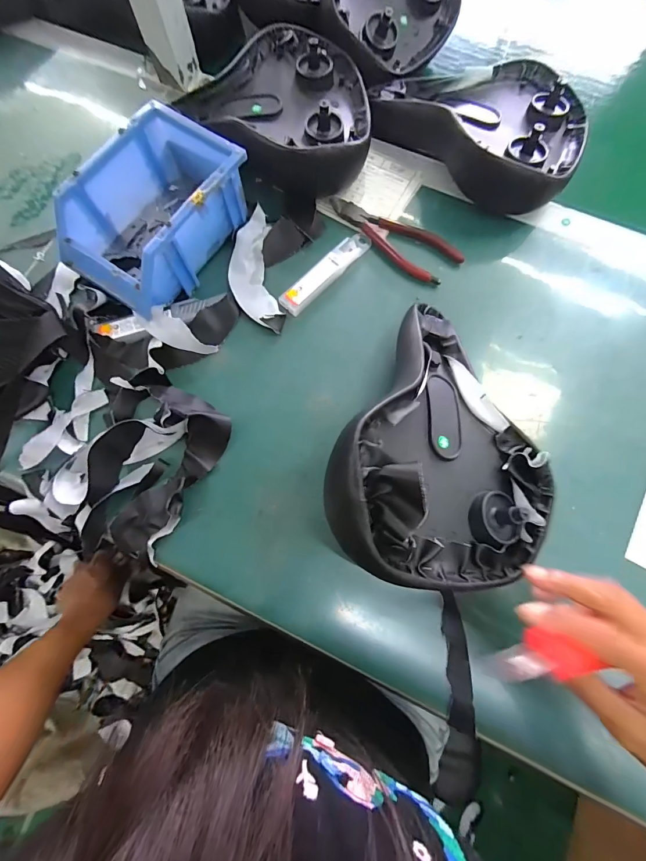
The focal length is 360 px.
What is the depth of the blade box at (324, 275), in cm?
39.0
